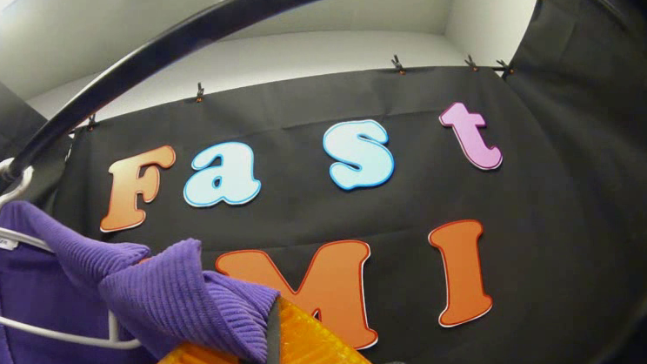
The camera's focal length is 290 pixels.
Give the 3D distance separating the point at x=269, y=169 and the point at x=304, y=153.
Answer: 104 millimeters
By how much does the camera's distance to the point at x=439, y=279 exceed its distance to the point at x=310, y=353?
Answer: 476 millimeters
Which sits closer to the camera, the point at x=171, y=231 or the point at x=304, y=153, in this frame?
Answer: the point at x=171, y=231
